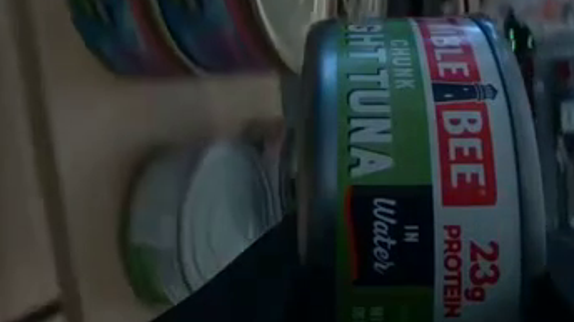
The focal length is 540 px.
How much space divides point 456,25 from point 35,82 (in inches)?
6.85

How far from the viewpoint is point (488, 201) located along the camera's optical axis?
7.2 centimetres

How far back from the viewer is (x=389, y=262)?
72 millimetres

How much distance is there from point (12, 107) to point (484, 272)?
35.9 centimetres

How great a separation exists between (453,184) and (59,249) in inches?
7.48

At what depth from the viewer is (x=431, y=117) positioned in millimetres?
78

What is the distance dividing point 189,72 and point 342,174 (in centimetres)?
16.1

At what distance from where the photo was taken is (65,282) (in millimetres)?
227

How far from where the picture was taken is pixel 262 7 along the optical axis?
0.624 ft

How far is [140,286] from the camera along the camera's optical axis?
0.252 meters

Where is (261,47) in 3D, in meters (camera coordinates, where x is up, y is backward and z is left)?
(0.042, -0.200, 0.009)

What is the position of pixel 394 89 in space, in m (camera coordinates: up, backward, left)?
(0.011, -0.081, -0.017)

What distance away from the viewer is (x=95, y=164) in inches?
9.17

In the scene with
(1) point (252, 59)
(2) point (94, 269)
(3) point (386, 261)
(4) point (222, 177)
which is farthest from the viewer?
(4) point (222, 177)

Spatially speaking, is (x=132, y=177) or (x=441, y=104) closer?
(x=441, y=104)

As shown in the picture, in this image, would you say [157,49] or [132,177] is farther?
[132,177]

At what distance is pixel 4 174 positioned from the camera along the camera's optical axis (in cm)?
36.0

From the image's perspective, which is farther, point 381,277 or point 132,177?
point 132,177

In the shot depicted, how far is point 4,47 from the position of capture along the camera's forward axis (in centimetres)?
35.9

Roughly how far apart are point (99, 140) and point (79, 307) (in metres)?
0.067

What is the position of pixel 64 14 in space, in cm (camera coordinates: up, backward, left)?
(5.8, -21.9, 8.7)

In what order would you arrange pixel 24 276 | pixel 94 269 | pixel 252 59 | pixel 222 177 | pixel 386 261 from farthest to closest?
pixel 24 276 > pixel 222 177 > pixel 94 269 > pixel 252 59 > pixel 386 261
